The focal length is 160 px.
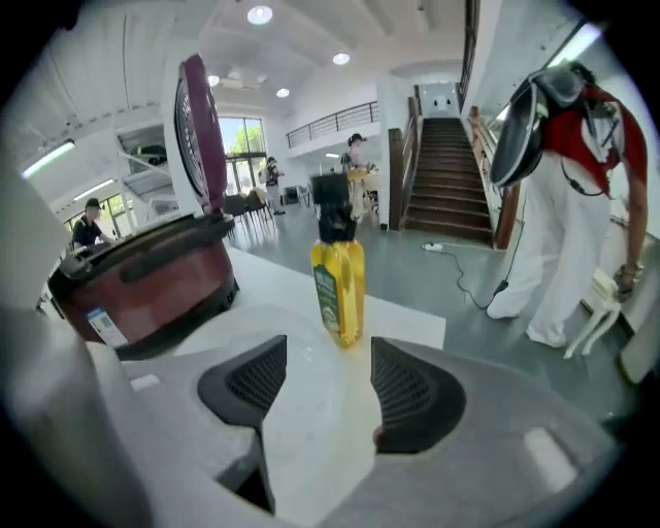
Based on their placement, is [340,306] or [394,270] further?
[394,270]

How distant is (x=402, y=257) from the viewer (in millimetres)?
1430

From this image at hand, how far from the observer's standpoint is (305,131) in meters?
5.466

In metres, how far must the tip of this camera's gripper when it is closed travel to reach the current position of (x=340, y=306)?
0.064

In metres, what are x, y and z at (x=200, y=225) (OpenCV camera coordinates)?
(-0.201, -0.056, 0.209)

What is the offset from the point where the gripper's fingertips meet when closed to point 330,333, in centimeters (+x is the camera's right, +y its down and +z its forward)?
(1.4, 4.9, 9.9)

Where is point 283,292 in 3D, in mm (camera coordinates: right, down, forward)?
(-93, 71, 333)

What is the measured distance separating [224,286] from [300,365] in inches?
7.67

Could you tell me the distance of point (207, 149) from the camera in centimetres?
16.6

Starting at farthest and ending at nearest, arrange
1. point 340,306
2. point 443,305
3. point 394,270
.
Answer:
point 394,270, point 443,305, point 340,306

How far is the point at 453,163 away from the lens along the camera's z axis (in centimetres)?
213.0

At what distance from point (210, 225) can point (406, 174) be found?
102.56 inches

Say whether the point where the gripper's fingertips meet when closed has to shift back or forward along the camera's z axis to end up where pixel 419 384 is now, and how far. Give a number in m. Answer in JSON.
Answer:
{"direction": "back", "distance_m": 0.058}

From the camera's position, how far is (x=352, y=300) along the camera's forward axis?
0.168m

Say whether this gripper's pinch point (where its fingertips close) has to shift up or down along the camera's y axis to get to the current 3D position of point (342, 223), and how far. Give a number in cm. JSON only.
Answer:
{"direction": "up", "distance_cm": 8.6}

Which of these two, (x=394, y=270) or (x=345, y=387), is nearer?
(x=345, y=387)

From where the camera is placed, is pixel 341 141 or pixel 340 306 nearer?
pixel 340 306

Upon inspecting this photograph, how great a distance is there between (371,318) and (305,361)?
124 mm

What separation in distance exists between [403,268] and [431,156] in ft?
9.417

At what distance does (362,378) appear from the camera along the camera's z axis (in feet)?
0.524

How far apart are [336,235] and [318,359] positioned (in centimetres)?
16.6

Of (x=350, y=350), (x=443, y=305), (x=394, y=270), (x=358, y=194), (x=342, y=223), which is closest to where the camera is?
(x=342, y=223)

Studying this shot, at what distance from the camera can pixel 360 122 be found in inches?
173.13

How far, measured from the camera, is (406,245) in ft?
5.299

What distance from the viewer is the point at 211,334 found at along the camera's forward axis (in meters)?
0.181

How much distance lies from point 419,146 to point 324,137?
405.5cm

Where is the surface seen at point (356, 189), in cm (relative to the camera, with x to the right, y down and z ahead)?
(42.4, -97.8, 201.8)
